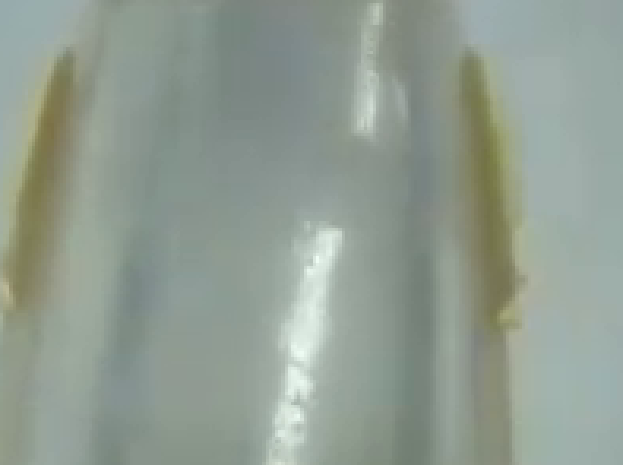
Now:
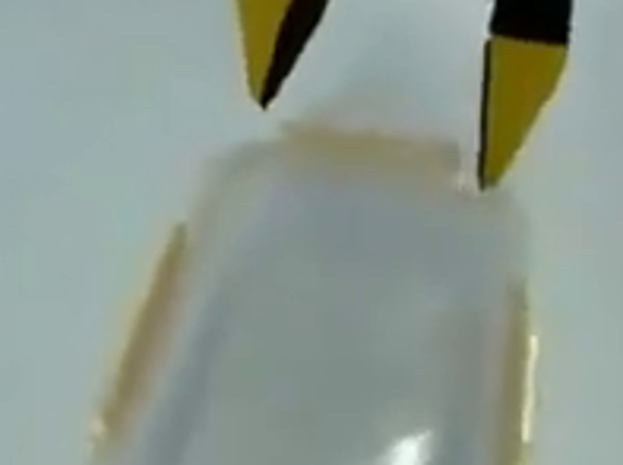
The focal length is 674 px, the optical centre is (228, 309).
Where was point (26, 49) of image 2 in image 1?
out of view
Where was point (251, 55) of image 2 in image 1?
moved
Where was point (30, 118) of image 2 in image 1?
out of view
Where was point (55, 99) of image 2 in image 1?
out of view
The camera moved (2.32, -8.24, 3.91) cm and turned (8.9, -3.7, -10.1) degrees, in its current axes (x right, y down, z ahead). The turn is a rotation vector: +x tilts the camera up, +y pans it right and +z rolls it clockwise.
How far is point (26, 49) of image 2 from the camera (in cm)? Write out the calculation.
Match in image 1: out of view, so can't triangulate
Depth by eye ≈ 40.4 cm
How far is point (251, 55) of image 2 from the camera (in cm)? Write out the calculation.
Match in image 1: it moved, so can't triangulate
Depth by eye ≈ 19.8 cm
